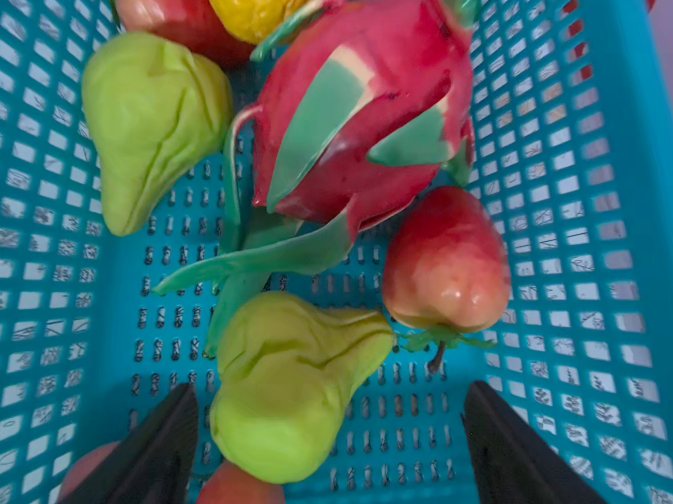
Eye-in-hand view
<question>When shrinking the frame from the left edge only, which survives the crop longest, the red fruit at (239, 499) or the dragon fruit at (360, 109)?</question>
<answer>The dragon fruit</answer>
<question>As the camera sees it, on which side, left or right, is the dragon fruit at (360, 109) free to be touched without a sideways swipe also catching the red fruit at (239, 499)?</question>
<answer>Right</answer>
